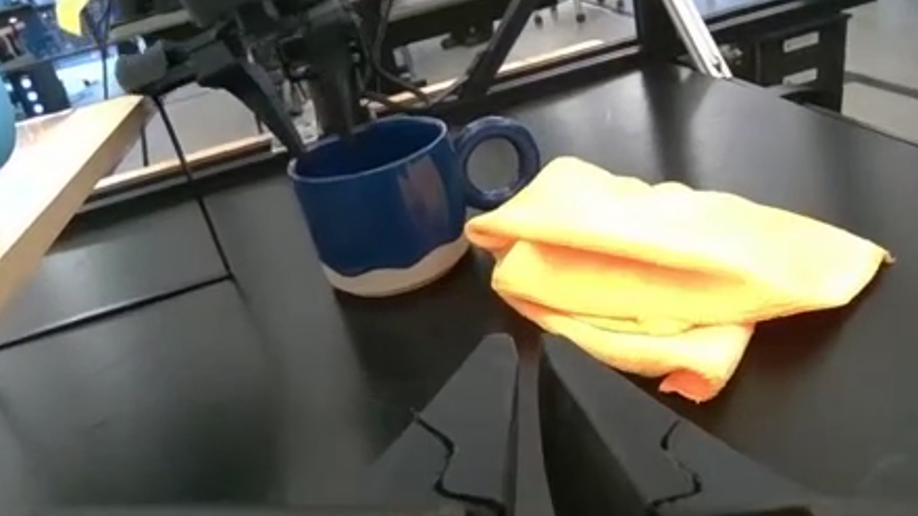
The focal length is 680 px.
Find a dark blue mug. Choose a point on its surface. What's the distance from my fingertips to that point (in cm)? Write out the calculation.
Where the fingertips would meet: pixel (528, 369), depth ≈ 11.0 cm
Dark blue mug: pixel (384, 186), depth ≈ 38.9 cm
Ahead = object depth - fingertip depth = 38.9 - 11.0 = 27.9 cm
Right of the fingertips ≈ -5.7 cm
Down from the fingertips ≈ -5.7 cm
Straight-line distance = √(ahead² + right² + down²) = √(27.9² + (-5.7)² + (-5.7)²) = 29.0 cm
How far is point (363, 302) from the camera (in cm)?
42.9
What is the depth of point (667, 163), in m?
0.505
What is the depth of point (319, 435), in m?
0.327
